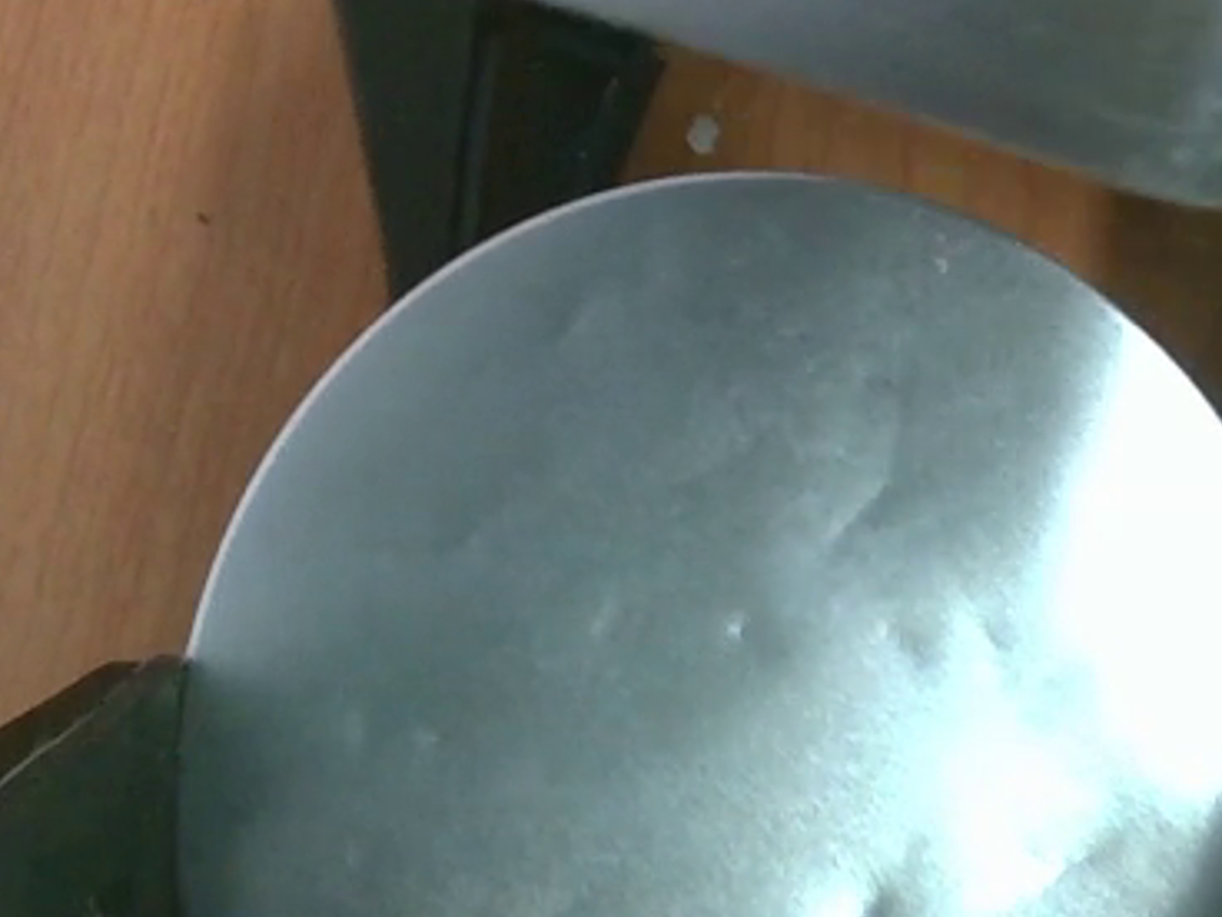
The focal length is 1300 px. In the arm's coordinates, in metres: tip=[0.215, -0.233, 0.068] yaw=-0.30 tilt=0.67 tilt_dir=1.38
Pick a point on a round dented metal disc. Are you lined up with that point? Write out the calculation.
Round dented metal disc: pixel (755, 646)
Spot straight below the gripper: (747, 747)
Offset right in the image ≈ 0.001 m
Offset up in the image ≈ 0.008 m
Image right, in the arm's axes = (cos(yaw), sin(yaw)) = (cos(-0.30), sin(-0.30)) = (0.955, -0.296)
Image up, in the arm's axes = (-sin(yaw), cos(yaw)) = (0.296, 0.955)
Move = offset right · image right + offset up · image up = 0.001 · (0.955, -0.296) + 0.008 · (0.296, 0.955) = (0.003, 0.007) m
New position = tip + move = (0.215, -0.233) + (0.003, 0.007) = (0.218, -0.226) m
Distance to move = √(0.003² + 0.007²) = 0.008 m
Lined up (within 0.02 m)? 0.008 < 0.02, so yes
